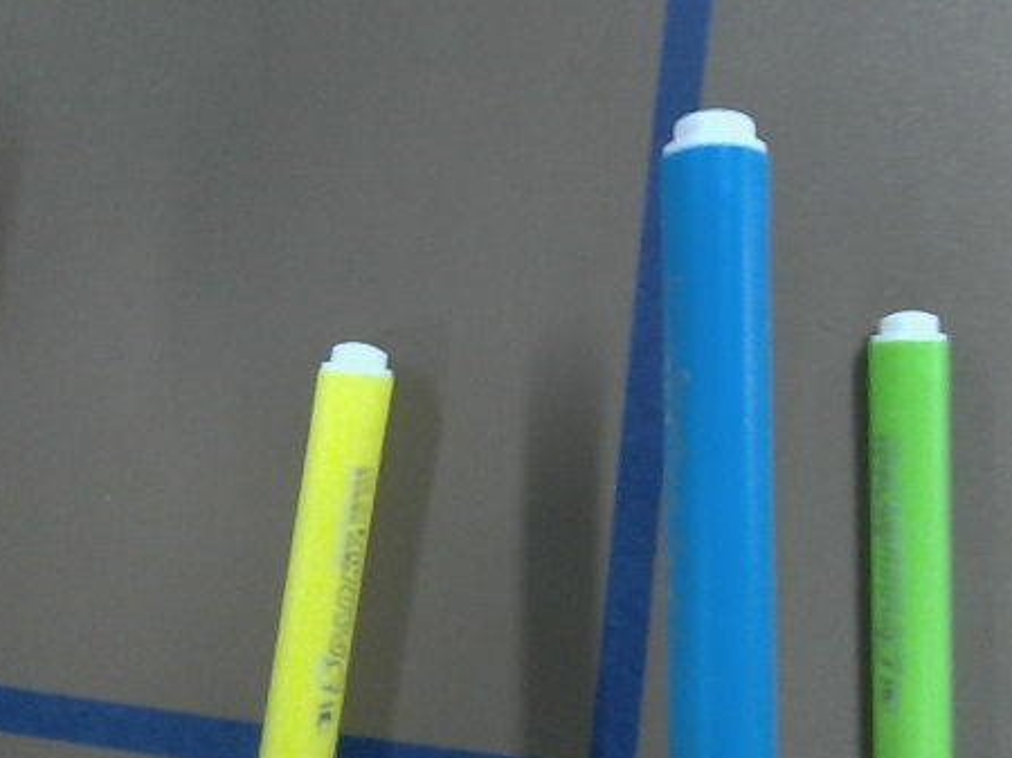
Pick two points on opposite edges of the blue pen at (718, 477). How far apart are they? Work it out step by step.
Real size ≈ 1.5 cm
Edges: (667, 478), (773, 477)
Size in pixels = √((773 − 667)² + (478 − 477)²) = 106 px
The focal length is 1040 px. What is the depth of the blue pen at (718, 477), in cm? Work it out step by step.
Distance = focal length × real size ÷ size in pixels = 1040 × 1.5 ÷ 106 = 14.7 cm
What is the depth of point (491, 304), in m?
0.23
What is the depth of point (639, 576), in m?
0.22
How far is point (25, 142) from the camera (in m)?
0.24
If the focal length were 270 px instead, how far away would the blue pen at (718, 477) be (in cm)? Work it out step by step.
Distance = focal length × real size ÷ size in pixels = 270 × 1.5 ÷ 106 = 3.8 cm
